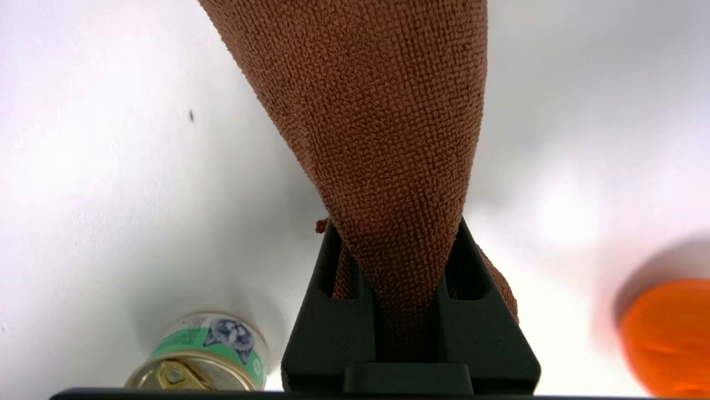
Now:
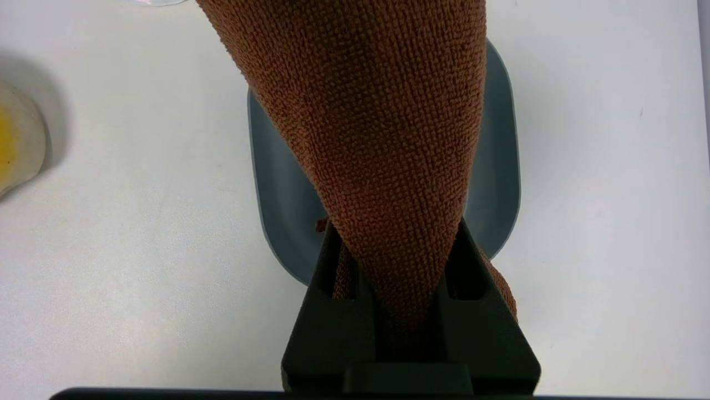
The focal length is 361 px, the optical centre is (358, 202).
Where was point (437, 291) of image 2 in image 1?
on the gripper
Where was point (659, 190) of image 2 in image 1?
out of view
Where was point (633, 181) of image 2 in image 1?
out of view
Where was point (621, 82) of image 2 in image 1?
out of view
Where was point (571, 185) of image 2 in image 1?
out of view
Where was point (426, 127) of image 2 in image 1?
on the gripper
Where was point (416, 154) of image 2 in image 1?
on the gripper
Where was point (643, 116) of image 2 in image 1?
out of view
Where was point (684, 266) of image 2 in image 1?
out of view
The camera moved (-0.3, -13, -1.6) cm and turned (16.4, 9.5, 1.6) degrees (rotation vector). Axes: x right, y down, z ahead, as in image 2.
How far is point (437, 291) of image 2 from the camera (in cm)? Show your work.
In image 1: it moves with the camera, so can't triangulate
Estimated depth ~ 7.7 cm
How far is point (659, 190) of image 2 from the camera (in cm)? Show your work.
In image 1: out of view, so can't triangulate
Estimated depth ~ 25.6 cm
